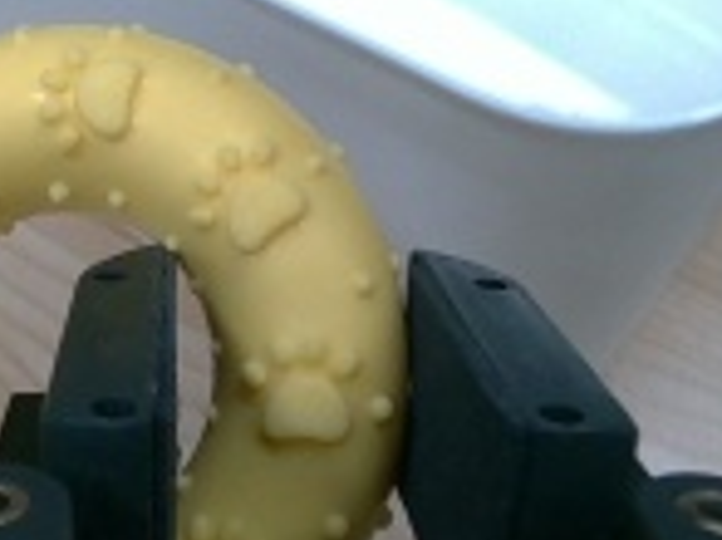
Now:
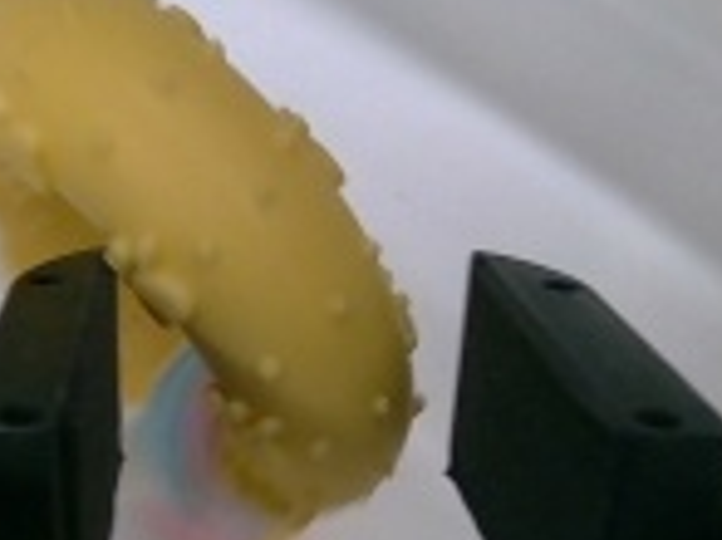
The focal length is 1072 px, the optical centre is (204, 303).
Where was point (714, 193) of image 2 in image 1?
[606, 52]
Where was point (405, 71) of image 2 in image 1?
out of view
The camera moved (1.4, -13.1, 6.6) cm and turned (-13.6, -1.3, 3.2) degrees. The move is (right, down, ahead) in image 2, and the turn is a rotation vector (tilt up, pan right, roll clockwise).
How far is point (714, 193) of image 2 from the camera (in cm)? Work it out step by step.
In image 1: (606, 52)
Lens distortion: small
With the camera's turn undone = (606, 52) rotated by (13.6, 1.3, -3.2) degrees = (650, -268)
Shift in y = -268 - 193 = -461 px
Pixels from centre = -268 - 303 = -571 px
Depth = (focal length * move down - pixels from centre * move ahead) / shift = (1072 * (-13.1) - (-571) * 6.6) / (-461) = (-14043.2 - (-3768.6)) / (-461) = -10274.6 / (-461) = 22.3 cm
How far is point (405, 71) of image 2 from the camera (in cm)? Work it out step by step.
In image 1: out of view, so can't triangulate
Depth ≈ 24.0 cm
